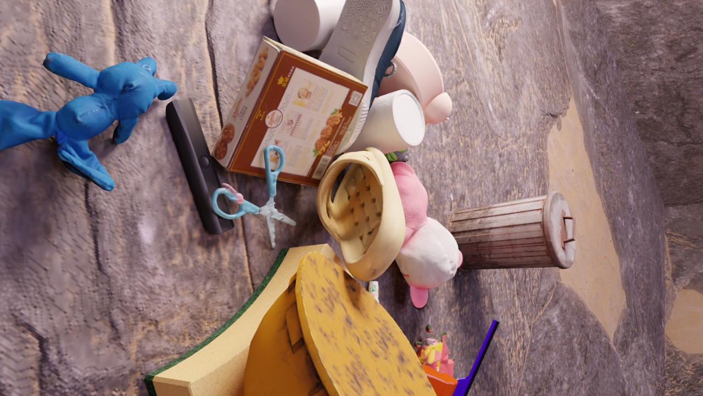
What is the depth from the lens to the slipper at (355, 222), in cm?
60.0
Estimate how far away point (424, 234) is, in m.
0.735
